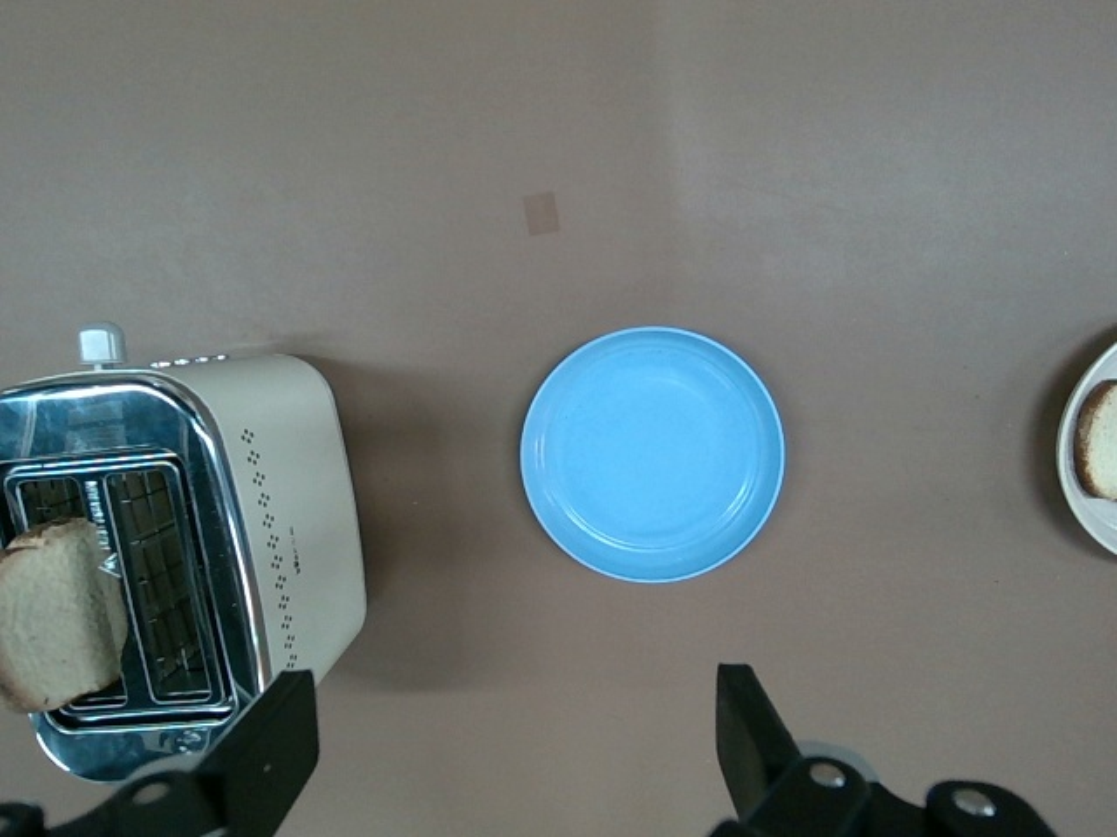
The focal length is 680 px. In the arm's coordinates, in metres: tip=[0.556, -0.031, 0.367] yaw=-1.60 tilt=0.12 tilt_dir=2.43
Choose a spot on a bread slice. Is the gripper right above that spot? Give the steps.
Bread slice: at (63, 618)
Where the gripper would land: (587, 419)
Gap right in the image ≈ -0.288 m
Gap up in the image ≈ -0.080 m
Image right, in the arm's axes = (cos(yaw), sin(yaw)) = (cos(-1.60), sin(-1.60)) = (-0.029, -1.000)
Image up, in the arm's axes = (-sin(yaw), cos(yaw)) = (1.000, -0.029)
Move = gap right × image right + gap up × image up = -0.288 × (-0.029, -1.000) + (-0.080) × (1.000, -0.029) = (-0.072, 0.290) m
New position = tip + move = (0.556, -0.031) + (-0.072, 0.290) = (0.484, 0.259) m
Length of the move = √((-0.072)² + 0.290²) = 0.299 m
Lined up (within 0.02 m)? 0.299 ≥ 0.02, so no
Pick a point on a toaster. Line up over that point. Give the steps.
Toaster: at (203, 462)
Where the gripper would land: (587, 419)
Gap right in the image ≈ -0.203 m
Gap up in the image ≈ 0.006 m, after correcting for the viewing angle (in raw pixels, the point is below the landing spot)
Image right, in the arm's axes = (cos(yaw), sin(yaw)) = (cos(-1.60), sin(-1.60)) = (-0.029, -1.000)
Image up, in the arm's axes = (-sin(yaw), cos(yaw)) = (1.000, -0.029)
Move = gap right × image right + gap up × image up = -0.203 × (-0.029, -1.000) + 0.006 × (1.000, -0.029) = (0.012, 0.203) m
New position = tip + move = (0.556, -0.031) + (0.012, 0.203) = (0.568, 0.172) m
Length of the move = √(0.012² + 0.203²) = 0.203 m
Lined up to begin with (within 0.02 m)? 0.203 ≥ 0.02, so no
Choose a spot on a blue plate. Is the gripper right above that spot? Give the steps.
Blue plate: at (653, 435)
Where the gripper would land: (587, 419)
Gap right in the image ≈ 0.051 m
Gap up in the image ≈ -0.013 m
Image right, in the arm's axes = (cos(yaw), sin(yaw)) = (cos(-1.60), sin(-1.60)) = (-0.029, -1.000)
Image up, in the arm's axes = (-sin(yaw), cos(yaw)) = (1.000, -0.029)
Move = gap right × image right + gap up × image up = 0.051 × (-0.029, -1.000) + (-0.013) × (1.000, -0.029) = (-0.014, -0.051) m
New position = tip + move = (0.556, -0.031) + (-0.014, -0.051) = (0.542, -0.082) m
Length of the move = √((-0.014)² + (-0.051)²) = 0.053 m
Lined up (within 0.02 m)? 0.053 ≥ 0.02, so no
